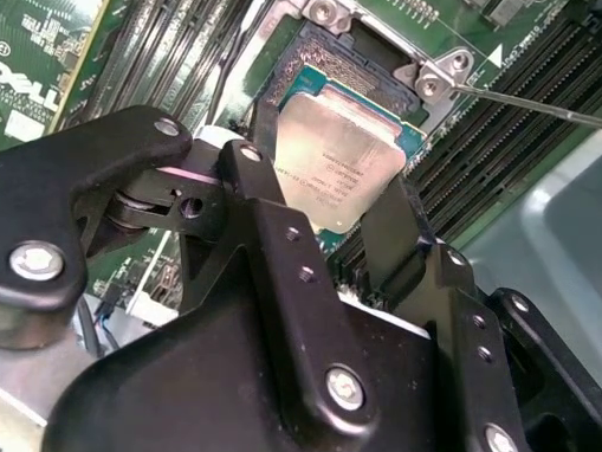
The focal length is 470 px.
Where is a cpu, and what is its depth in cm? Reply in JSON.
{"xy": [348, 156], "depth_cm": 14.6}
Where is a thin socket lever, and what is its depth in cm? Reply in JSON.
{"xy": [555, 109], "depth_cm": 12.4}
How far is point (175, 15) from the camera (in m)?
0.16
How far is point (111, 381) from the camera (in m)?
0.06
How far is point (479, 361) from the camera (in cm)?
8.2
